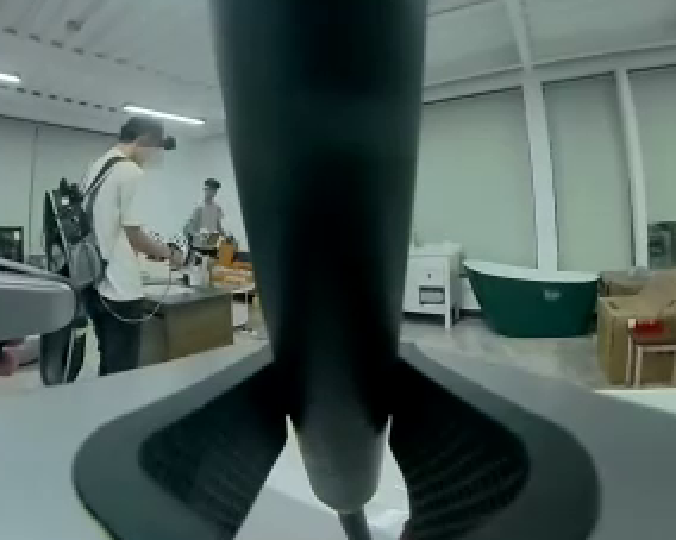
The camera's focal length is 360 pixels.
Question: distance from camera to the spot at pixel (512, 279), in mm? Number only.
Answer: 3060

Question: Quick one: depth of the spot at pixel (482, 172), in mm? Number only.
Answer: 3752

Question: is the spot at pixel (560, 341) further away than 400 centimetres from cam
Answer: No.

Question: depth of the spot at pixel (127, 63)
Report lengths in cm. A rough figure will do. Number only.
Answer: 318

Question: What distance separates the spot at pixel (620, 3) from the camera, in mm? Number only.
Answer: 1977

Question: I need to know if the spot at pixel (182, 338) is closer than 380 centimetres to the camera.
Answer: Yes.

